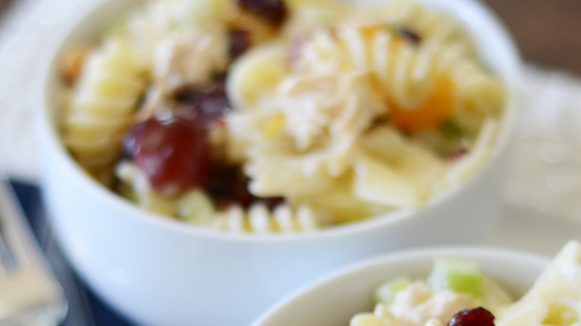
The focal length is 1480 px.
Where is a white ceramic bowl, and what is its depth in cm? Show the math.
Location: (253, 267)
Opposite edges: (88, 284), (475, 0)
Size in pixels = √((475 - 88)² + (284 - 0)²) = 480 px
True size ≈ 12.4 cm
Distance from the camera = focal length · true size / size in pixels = 1480 · 12.4 / 480 = 38.2 cm
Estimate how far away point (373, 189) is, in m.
0.37
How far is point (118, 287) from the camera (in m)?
0.39
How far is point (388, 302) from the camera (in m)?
0.34
